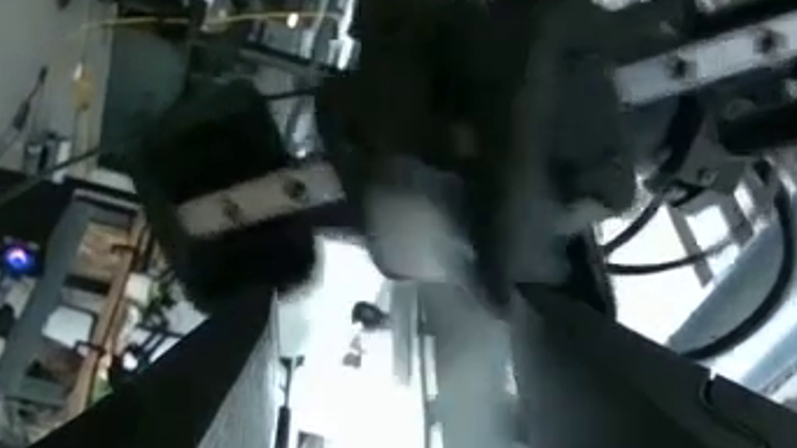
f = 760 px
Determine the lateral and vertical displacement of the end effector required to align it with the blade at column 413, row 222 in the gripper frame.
Shift 0.9 centimetres to the right and 2.3 centimetres down.
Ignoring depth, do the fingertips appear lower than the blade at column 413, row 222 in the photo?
Yes.
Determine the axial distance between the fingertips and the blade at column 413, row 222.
9.3 centimetres.
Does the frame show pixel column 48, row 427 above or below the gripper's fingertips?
Pixel column 48, row 427 appears below the gripper's fingertips in the frame.
